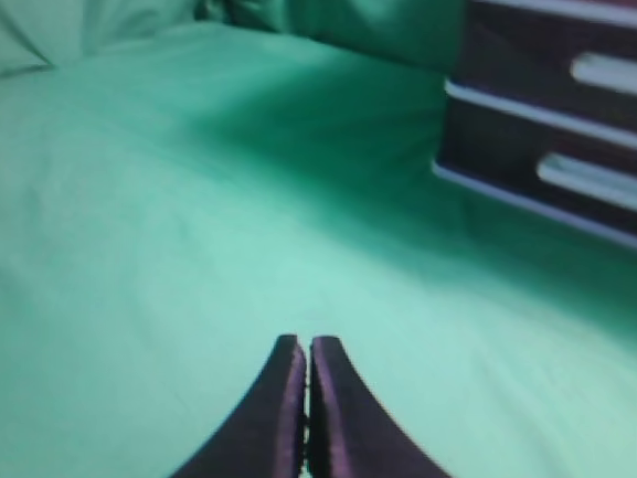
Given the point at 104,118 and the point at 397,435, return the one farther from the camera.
point at 104,118

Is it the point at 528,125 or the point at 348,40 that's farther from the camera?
point at 348,40

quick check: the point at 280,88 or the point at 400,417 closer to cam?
point at 400,417

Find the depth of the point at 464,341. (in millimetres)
395

